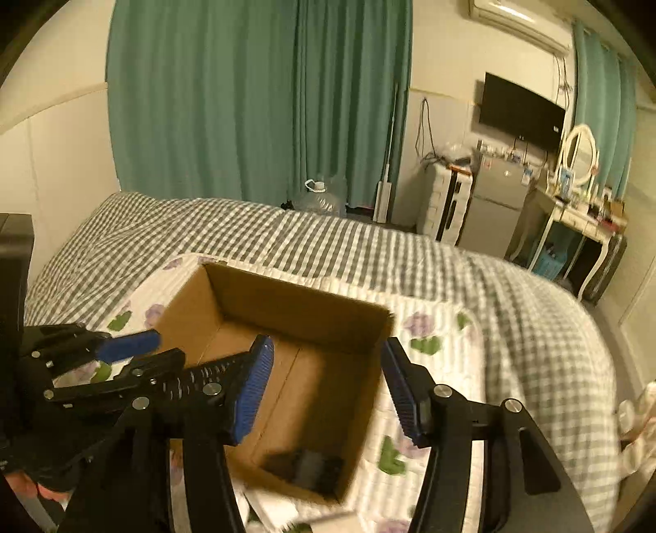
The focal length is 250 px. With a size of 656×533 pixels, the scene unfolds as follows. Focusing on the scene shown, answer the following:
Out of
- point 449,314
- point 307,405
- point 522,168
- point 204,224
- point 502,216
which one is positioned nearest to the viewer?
point 307,405

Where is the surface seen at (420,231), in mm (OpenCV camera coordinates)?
(683, -320, 1759)

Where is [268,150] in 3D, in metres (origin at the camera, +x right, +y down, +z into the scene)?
(-0.441, -0.929, 1.688)

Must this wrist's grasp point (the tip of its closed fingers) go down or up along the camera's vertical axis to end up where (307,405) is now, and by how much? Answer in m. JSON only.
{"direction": "down", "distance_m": 0.117}

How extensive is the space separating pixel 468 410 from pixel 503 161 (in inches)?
70.04

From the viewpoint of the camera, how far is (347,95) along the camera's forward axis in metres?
1.681

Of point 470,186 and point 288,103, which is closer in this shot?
point 470,186

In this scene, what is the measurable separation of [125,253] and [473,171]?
1808 millimetres

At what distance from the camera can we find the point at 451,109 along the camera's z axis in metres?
1.439

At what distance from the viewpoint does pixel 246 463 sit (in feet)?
0.694

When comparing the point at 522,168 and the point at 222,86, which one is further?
the point at 522,168

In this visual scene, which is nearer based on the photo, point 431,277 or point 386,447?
point 386,447

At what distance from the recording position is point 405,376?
85mm

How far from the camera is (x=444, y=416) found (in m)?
0.062

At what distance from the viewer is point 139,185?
0.822 metres

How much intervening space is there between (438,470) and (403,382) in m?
0.040

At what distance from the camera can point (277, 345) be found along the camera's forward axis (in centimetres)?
32.2

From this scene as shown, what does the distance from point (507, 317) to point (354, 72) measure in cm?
210.2

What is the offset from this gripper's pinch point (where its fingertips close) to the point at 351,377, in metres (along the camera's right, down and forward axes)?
(0.029, 0.091, 0.168)

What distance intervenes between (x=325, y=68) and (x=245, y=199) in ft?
4.292

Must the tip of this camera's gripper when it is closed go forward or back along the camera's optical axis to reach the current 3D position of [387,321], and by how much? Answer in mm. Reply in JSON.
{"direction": "forward", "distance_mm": 118}

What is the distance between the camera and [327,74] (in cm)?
160.5

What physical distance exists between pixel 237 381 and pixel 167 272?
0.408m

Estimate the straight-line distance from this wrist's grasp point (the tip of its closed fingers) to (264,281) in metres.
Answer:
0.153

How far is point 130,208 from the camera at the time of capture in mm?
597

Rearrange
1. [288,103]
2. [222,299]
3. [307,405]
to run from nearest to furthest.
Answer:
[307,405] → [222,299] → [288,103]

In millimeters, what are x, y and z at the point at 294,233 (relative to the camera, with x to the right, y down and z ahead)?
(-67, -85, 505)
